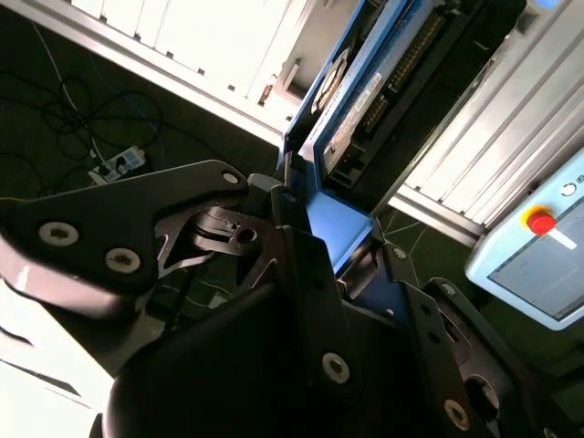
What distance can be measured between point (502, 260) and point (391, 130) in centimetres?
47.3

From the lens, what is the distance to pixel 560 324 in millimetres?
564

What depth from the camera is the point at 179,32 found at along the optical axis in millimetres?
409

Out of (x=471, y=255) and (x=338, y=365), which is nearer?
(x=338, y=365)

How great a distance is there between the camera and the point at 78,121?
1.314m

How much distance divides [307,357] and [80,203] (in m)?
0.056

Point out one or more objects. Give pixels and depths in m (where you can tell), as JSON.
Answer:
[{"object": "pendant", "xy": [537, 273], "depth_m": 0.517}, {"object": "disk", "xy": [357, 99]}, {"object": "red button", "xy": [540, 223], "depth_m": 0.455}]

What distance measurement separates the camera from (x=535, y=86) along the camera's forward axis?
425 millimetres

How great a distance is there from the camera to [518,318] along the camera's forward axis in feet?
5.649

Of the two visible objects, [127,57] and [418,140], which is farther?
[127,57]

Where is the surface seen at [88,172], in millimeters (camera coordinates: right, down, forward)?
(-794, -177, 1403)

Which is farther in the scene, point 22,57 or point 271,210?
point 22,57

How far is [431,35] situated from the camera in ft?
0.381

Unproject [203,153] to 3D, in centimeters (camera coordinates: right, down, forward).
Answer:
(-33.2, -24.0, 136.4)

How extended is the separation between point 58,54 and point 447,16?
145.8cm

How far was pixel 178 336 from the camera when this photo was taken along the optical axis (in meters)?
0.065

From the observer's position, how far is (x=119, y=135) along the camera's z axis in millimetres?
1337

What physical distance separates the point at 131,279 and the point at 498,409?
96 millimetres
